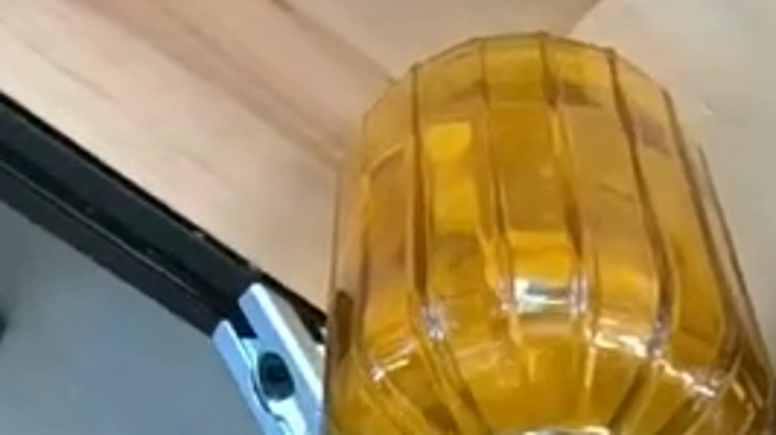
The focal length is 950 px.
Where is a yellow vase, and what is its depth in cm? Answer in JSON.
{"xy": [552, 386], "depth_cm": 10.0}
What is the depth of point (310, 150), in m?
0.186
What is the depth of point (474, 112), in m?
0.134
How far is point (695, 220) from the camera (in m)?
0.119
